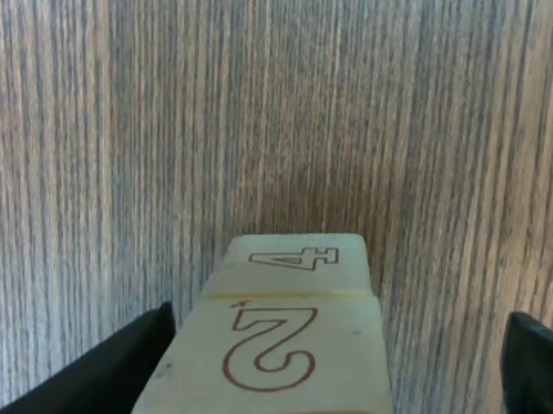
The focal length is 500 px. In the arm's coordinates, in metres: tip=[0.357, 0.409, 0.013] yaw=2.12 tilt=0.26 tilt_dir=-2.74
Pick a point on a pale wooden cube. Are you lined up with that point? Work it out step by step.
Pale wooden cube: pixel (301, 264)
Spot straight below the gripper: (334, 286)
Gap right in the picture ≈ -0.007 m
Gap up in the picture ≈ 0.014 m
Picture right, in the arm's axes = (cos(yaw), sin(yaw)) = (cos(2.12), sin(2.12)) = (-0.522, 0.853)
Picture up, in the arm's axes = (-sin(yaw), cos(yaw)) = (-0.853, -0.522)
Move = gap right * picture right + gap up * picture up = -0.007 * (-0.522, 0.853) + 0.014 * (-0.853, -0.522) = (-0.008, -0.013) m
Target = tip + move = (0.357, 0.409) + (-0.008, -0.013) = (0.349, 0.396) m
Distance to move = sqrt((-0.008)^2 + (-0.013)^2) = 0.015 m
Lined up (within 0.02 m)? 0.015 < 0.02, so yes
